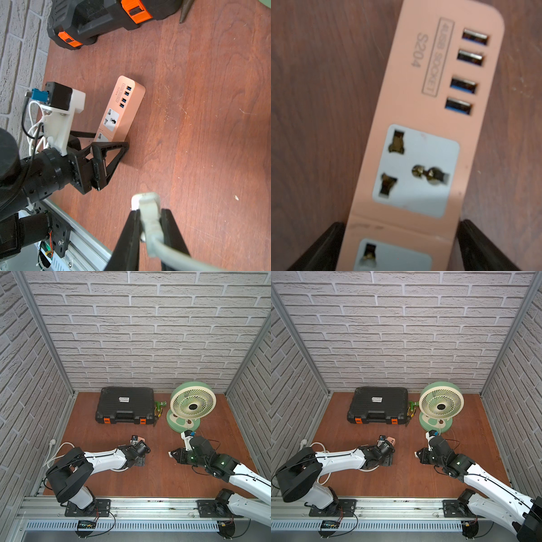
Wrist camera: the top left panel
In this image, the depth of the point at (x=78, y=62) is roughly 46.4 cm.
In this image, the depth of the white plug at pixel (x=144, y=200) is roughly 9.2 cm.
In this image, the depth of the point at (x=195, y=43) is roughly 23.1 cm.
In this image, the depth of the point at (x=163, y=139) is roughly 25.1 cm.
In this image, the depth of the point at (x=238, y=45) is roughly 18.7 cm.
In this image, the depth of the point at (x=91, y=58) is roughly 42.0 cm.
